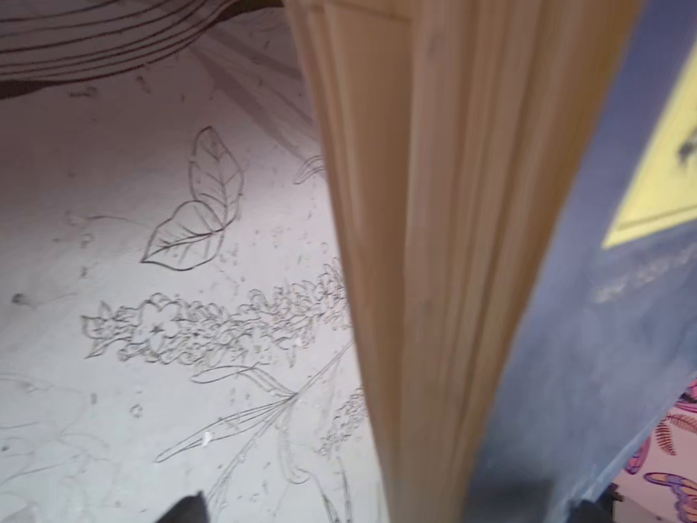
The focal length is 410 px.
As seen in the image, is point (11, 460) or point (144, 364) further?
point (144, 364)

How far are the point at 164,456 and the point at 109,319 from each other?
5.8 centimetres

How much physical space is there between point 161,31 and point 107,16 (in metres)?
0.02

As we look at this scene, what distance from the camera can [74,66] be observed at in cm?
15.5

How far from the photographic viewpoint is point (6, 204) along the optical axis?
0.451 ft

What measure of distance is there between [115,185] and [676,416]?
0.81 metres

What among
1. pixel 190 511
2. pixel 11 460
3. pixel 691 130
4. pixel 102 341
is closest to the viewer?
pixel 691 130

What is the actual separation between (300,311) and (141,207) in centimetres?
10.1

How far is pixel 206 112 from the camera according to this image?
7.71 inches

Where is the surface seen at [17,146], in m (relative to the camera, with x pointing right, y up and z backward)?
(-0.103, 0.033, -0.141)

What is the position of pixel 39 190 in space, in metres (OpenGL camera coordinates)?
(-0.100, 0.021, -0.144)

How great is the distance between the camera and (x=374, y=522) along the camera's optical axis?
0.982 ft

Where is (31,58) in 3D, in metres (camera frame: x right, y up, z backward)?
(-0.101, 0.060, -0.145)

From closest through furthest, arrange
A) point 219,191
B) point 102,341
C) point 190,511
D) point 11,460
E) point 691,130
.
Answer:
point 691,130 → point 190,511 → point 11,460 → point 102,341 → point 219,191

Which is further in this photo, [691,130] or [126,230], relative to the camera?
[126,230]

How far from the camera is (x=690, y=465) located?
1.963 feet

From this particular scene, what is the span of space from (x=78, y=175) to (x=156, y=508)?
12.4cm

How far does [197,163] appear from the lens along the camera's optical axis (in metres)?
0.19

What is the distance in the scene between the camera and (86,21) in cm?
15.8

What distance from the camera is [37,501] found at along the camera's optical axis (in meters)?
0.14

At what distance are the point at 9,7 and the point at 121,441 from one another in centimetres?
13.9

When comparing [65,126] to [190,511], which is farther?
[65,126]

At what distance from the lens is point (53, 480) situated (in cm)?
14.2
